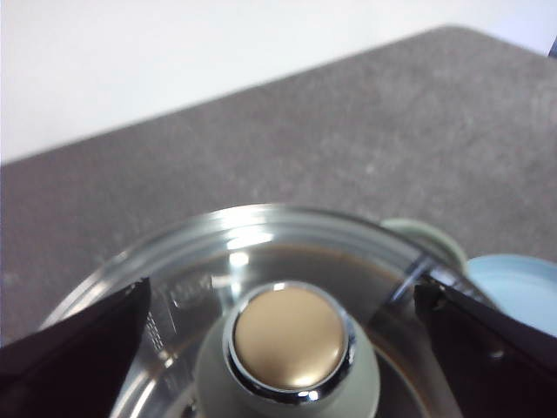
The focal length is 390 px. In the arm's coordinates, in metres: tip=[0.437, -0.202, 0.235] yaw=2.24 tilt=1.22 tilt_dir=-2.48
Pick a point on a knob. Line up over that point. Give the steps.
Knob: at (291, 344)
Going straight down, the gripper lands at: (288, 342)
Gap right in the image ≈ 0.001 m
Gap up in the image ≈ -0.001 m
Image right, in the arm's axes = (cos(yaw), sin(yaw)) = (cos(2.24), sin(2.24)) = (-0.620, 0.784)
Image up, in the arm's axes = (-sin(yaw), cos(yaw)) = (-0.784, -0.620)
Move = gap right × image right + gap up × image up = 0.001 × (-0.620, 0.784) + (-0.001) × (-0.784, -0.620) = (0.000, 0.001) m
New position = tip + move = (0.437, -0.202) + (0.000, 0.001) = (0.437, -0.201) m
Distance to move = √(0.000² + 0.001²) = 0.001 m
Lined up before moving (within 0.02 m)? 0.001 < 0.02, so yes
